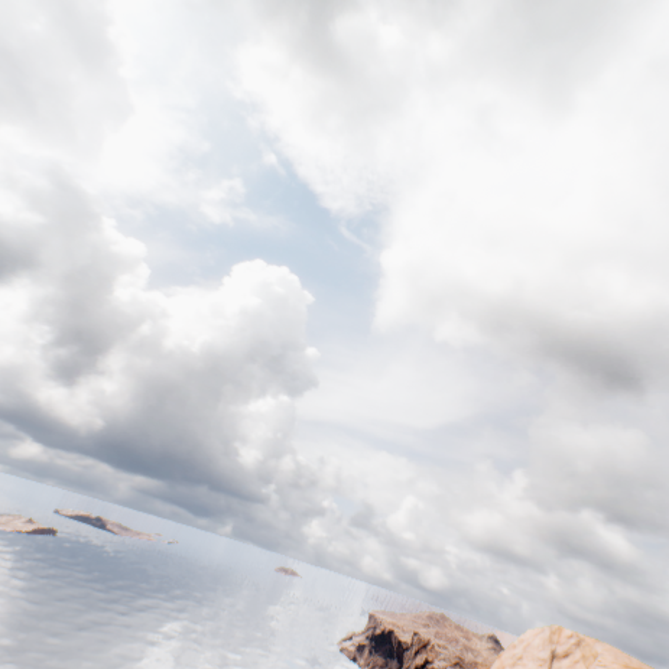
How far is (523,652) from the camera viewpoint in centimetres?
5472

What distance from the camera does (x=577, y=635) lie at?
5135 centimetres

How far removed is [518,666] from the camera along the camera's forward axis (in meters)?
53.6

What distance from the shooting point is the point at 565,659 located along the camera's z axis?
1972 inches
